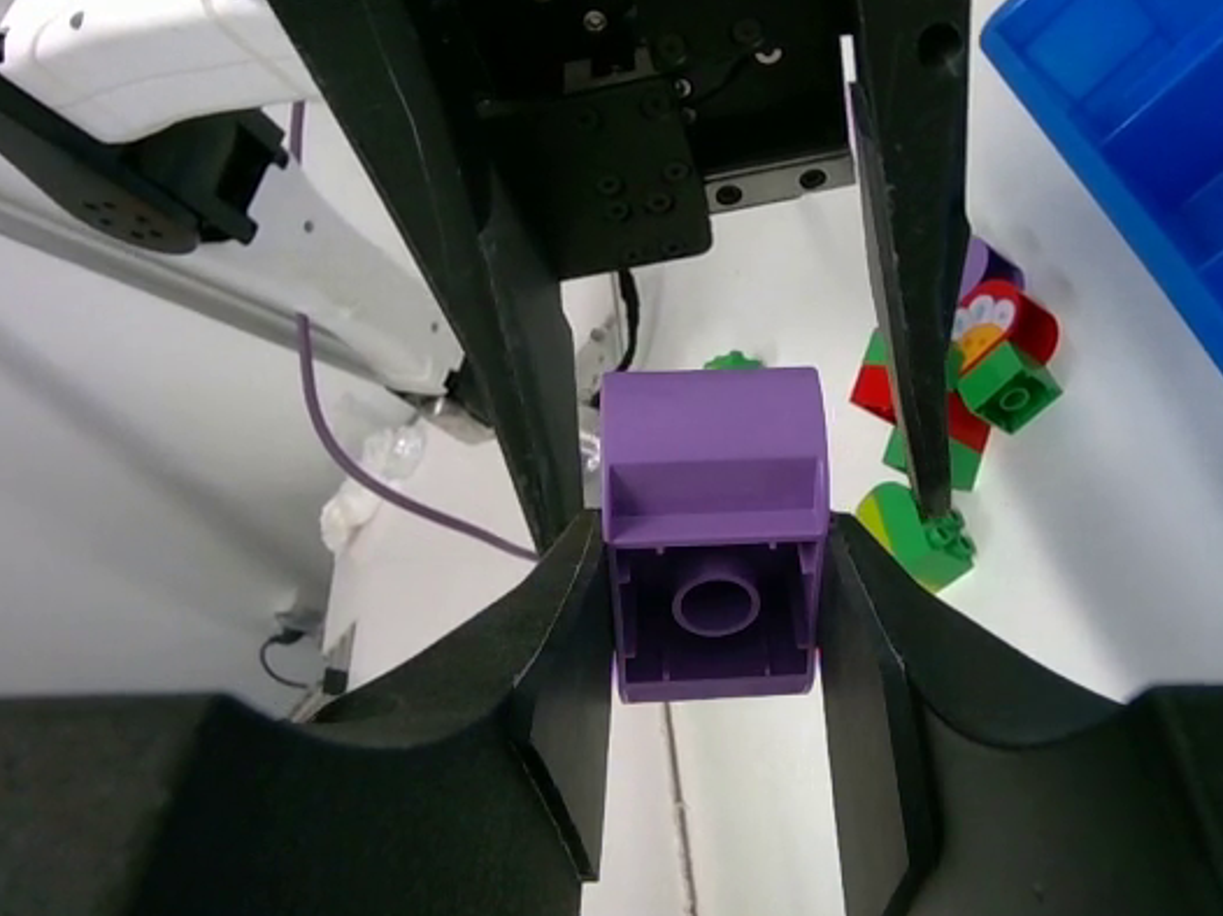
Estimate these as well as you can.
How wide does the hand have to open to take the purple lego at <712, 456>? A rough figure will do.
Answer:
3 cm
How long would a straight line from the green brick at <1007, 389> to the purple lego at <712, 456> be?
Options: 48 cm | 20 cm | 31 cm
Answer:
31 cm
Compare the purple lego at <712, 456> with the green brick at <1007, 389>: which one is closer to the camera?
Options: the purple lego | the green brick
Answer:
the purple lego
Give your best guess for how wide the green brick at <1007, 389> is.
Options: 1 cm | 2 cm | 4 cm
Answer:
4 cm
